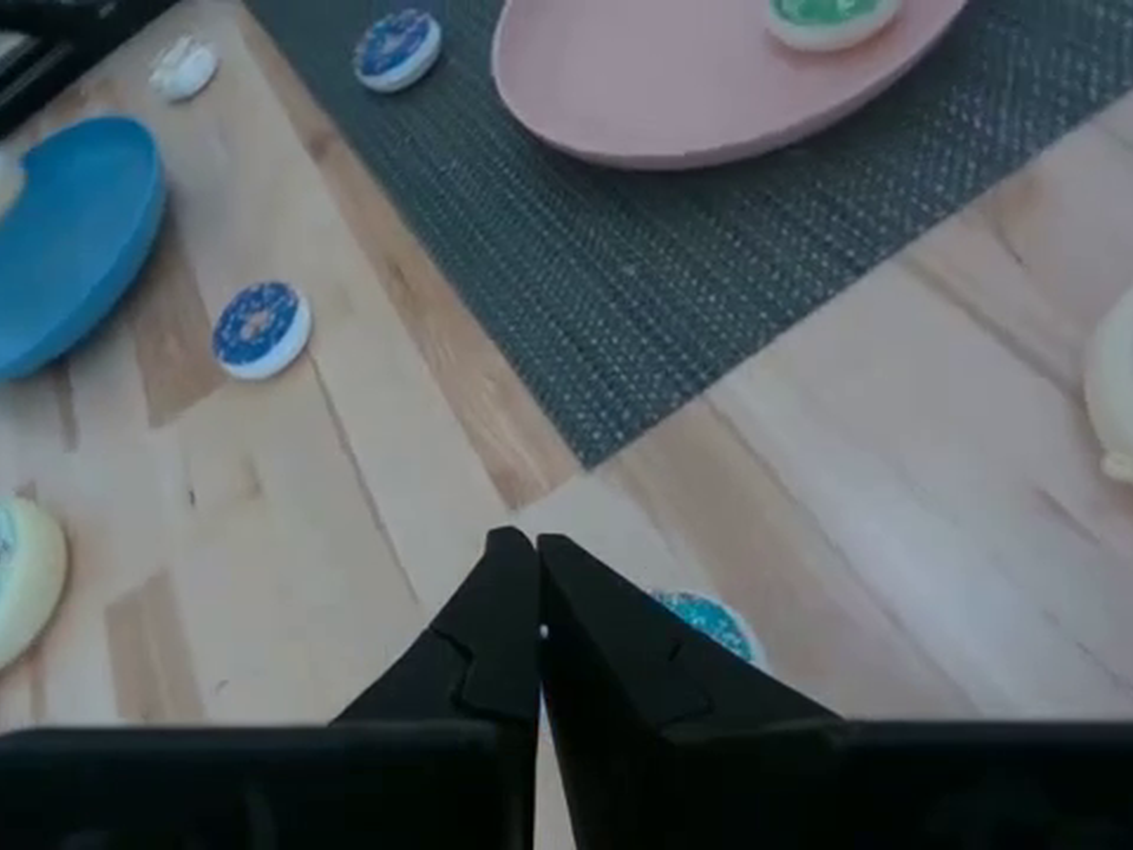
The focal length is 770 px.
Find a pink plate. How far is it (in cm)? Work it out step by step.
Position in the image: (655, 83)
Edges: (499, 85), (886, 85)
Size in pixels = 886 - 499 = 387 px
Real size: about 15.8 cm
Depth = focal length * real size / size in pixels = 770 * 15.8 / 387 = 31.4 cm
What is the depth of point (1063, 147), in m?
0.25
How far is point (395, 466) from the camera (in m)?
0.30
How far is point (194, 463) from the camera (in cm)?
35.2
